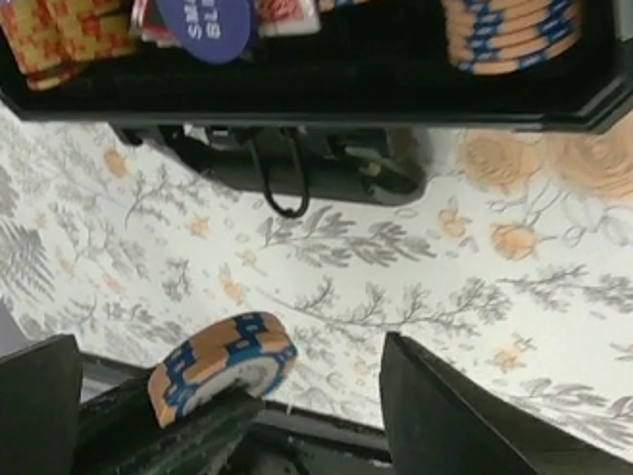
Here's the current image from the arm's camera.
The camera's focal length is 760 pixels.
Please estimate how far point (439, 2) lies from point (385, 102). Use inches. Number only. 1.4
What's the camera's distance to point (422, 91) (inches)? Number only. 9.7
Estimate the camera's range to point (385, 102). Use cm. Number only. 25.3
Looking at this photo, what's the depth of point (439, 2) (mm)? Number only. 249
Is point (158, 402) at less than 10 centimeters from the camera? No
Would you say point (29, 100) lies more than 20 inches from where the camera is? No
